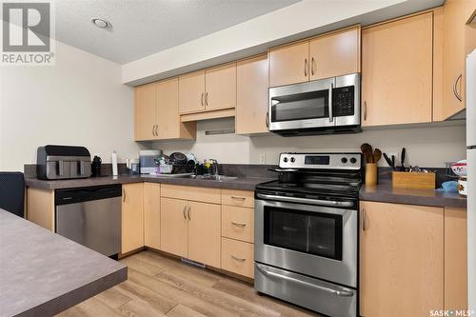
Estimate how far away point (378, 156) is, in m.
1.993
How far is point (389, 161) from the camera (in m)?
1.938
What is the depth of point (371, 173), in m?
1.949
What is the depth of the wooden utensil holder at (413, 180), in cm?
173.8
